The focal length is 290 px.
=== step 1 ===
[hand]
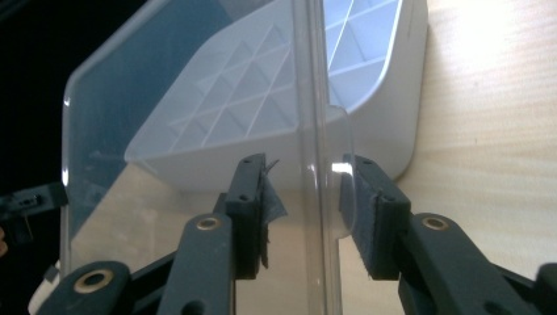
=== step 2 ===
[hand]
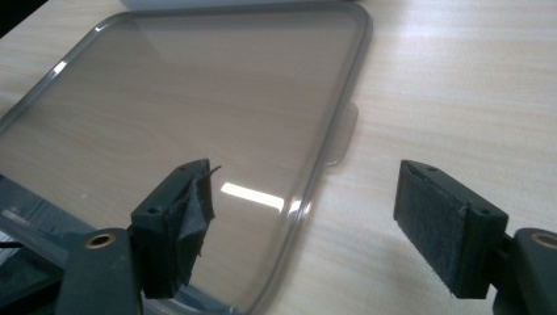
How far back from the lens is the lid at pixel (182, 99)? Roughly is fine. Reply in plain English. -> Roughly 219 mm.
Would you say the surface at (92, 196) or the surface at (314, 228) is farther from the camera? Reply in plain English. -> The surface at (92, 196).
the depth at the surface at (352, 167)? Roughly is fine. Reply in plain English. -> That's 151 mm.
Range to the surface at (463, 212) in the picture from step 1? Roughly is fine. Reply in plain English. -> Around 167 mm.
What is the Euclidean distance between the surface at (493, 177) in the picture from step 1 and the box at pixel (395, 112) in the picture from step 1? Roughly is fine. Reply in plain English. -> They're about 70 mm apart.
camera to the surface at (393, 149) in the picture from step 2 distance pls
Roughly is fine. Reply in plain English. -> 150 mm from the camera.
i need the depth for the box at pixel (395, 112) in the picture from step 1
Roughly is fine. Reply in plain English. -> 169 mm or so.
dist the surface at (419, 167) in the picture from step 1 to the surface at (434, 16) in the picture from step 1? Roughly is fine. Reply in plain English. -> Estimated: 180 mm.
